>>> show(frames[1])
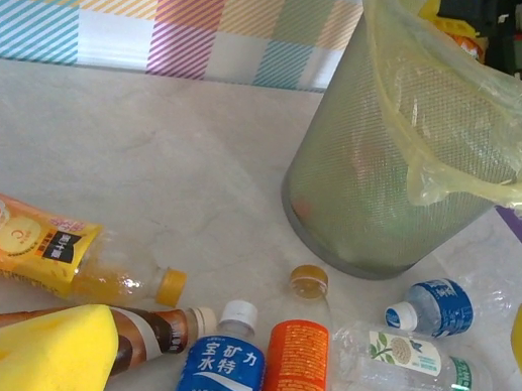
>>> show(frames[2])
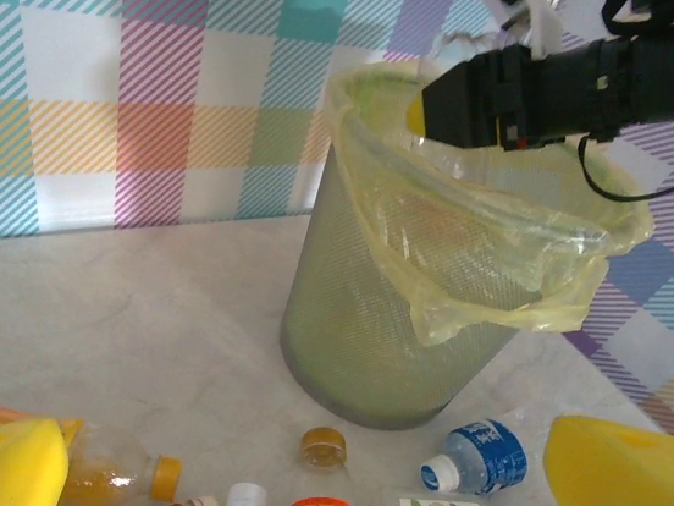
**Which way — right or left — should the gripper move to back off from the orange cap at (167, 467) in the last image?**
right

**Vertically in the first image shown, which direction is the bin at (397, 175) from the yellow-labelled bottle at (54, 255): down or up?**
up

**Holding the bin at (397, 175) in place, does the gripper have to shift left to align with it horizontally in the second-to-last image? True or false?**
false

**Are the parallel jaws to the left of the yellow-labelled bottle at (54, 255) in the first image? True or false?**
false

